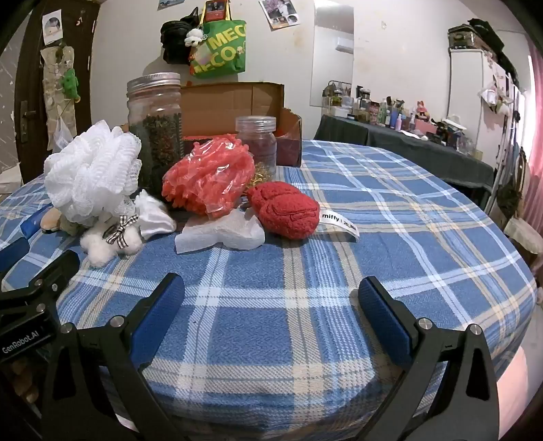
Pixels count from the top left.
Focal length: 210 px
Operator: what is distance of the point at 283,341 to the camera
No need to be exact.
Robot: Around 8 centimetres.
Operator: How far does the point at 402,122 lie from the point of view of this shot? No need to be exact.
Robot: Around 111 centimetres.
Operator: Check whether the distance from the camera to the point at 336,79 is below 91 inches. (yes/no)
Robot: Yes.
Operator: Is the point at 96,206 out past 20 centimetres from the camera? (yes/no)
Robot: No.
